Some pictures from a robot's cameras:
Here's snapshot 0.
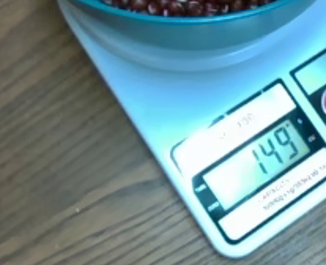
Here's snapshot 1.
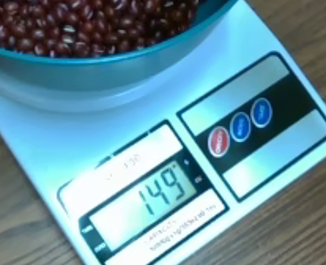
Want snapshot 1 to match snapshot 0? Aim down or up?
Down
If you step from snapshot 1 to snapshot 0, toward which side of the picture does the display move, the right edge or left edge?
Right edge
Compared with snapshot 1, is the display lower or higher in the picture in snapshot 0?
Higher
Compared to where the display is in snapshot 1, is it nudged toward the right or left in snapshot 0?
Right
